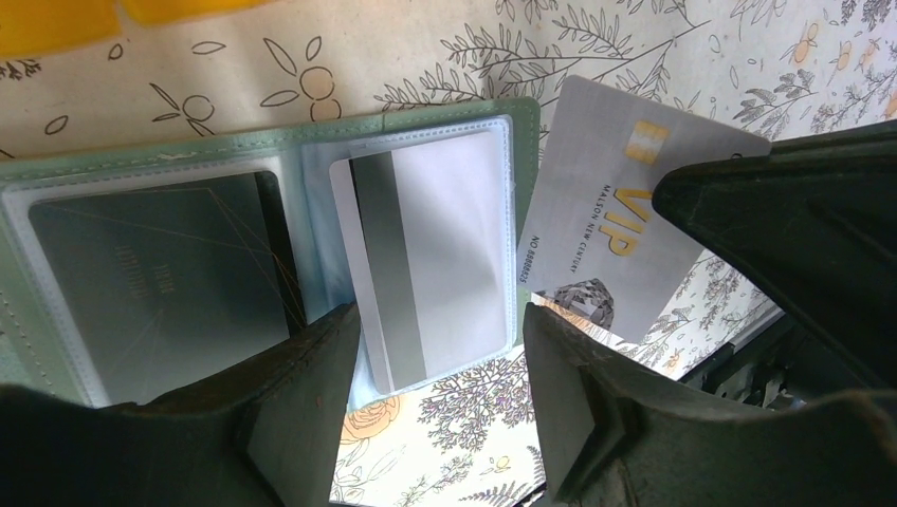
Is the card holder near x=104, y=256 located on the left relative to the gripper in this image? yes
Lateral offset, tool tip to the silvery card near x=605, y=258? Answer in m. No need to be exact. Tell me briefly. For the silvery card near x=605, y=258: 0.05m to the right.
